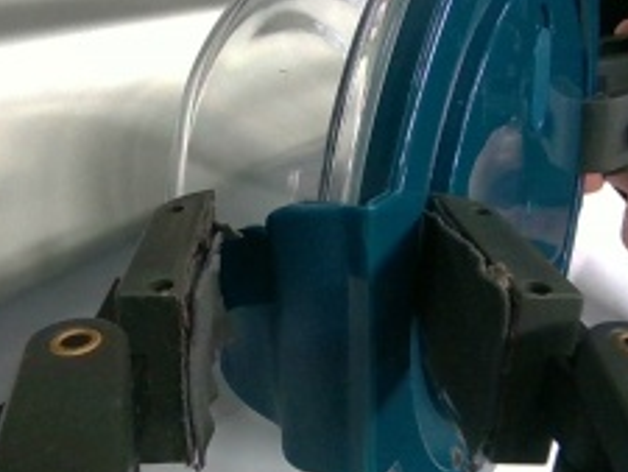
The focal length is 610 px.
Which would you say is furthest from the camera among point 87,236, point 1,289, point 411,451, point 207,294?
point 87,236

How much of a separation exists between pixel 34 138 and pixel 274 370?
4.98 inches

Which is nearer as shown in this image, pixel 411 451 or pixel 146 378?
pixel 146 378

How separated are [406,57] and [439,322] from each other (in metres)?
0.043

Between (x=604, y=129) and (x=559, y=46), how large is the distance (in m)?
0.032

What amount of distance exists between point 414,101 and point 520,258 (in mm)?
30

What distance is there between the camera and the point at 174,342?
7.4 cm

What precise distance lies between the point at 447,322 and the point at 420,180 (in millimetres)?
24

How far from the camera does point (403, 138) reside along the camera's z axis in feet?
0.319

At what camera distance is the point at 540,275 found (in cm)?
7.9

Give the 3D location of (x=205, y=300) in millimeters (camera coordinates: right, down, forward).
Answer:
(-16, 9, 87)

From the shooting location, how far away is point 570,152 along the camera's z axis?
19.3cm

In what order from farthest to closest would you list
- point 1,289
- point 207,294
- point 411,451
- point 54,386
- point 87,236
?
point 87,236 > point 1,289 > point 411,451 > point 207,294 > point 54,386

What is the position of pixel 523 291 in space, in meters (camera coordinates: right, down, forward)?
(0.025, 0.007, 0.075)

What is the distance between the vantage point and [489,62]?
0.135 meters

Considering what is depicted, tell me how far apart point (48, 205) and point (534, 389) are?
5.93 inches

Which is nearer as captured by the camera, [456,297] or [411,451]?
[456,297]

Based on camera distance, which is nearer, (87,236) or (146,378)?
(146,378)

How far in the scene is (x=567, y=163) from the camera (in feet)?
0.630

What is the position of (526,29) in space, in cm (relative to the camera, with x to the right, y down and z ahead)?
(5.3, -5.2, 15.6)

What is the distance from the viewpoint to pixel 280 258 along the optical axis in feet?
0.315

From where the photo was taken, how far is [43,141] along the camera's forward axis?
0.622ft

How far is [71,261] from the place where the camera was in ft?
0.585
